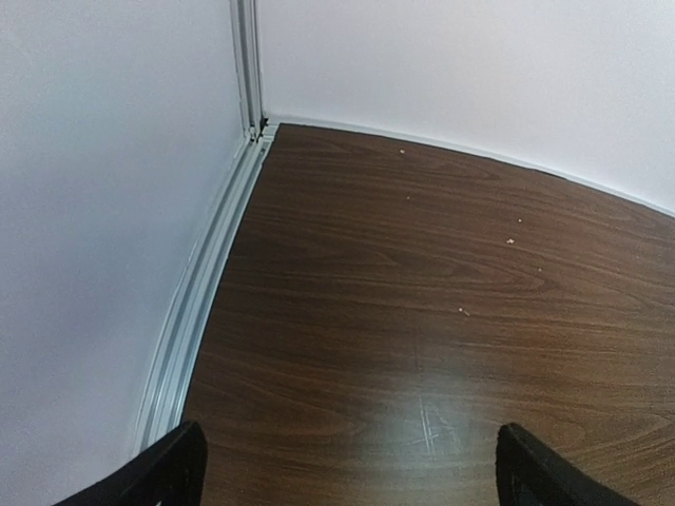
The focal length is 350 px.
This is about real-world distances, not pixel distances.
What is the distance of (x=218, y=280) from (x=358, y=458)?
0.24m

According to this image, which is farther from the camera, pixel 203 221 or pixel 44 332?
pixel 203 221

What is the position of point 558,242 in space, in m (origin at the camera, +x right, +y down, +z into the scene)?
(0.313, -0.030, 0.461)

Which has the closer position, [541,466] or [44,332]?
[541,466]

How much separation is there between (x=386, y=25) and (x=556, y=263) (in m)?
0.41

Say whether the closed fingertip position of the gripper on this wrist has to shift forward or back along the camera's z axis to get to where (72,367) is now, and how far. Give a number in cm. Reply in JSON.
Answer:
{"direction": "forward", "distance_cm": 11.4}

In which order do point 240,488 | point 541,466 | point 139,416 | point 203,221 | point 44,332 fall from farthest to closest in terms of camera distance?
1. point 203,221
2. point 139,416
3. point 240,488
4. point 44,332
5. point 541,466

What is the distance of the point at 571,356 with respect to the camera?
0.37 m

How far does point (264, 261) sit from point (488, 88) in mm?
414

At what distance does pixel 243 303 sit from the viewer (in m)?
0.37

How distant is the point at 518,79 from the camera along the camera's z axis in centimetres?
44.5

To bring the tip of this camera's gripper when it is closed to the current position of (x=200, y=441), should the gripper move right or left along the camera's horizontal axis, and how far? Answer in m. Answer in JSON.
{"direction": "left", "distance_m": 0.045}

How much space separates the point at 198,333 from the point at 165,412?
0.09 meters

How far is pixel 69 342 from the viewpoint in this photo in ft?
0.67

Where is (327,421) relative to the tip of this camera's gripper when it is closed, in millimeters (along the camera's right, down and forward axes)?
(-19, 97, 222)

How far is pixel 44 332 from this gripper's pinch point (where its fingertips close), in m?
0.22

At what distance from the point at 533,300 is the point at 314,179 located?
13.03 inches

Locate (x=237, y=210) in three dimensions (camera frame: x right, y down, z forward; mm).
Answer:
(-140, -68, 440)

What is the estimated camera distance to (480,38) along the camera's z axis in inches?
16.07

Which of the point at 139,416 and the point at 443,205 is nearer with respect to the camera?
the point at 139,416

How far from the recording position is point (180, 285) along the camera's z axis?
38.6 centimetres

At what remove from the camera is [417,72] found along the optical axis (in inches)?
18.44

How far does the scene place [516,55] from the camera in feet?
1.36

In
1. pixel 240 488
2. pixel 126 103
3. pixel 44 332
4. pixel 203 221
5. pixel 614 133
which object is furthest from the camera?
pixel 614 133

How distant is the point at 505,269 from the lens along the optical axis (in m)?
0.43

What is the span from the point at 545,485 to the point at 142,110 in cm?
35.4

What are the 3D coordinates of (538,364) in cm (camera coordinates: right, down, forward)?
(22.3, 11.7, 36.0)
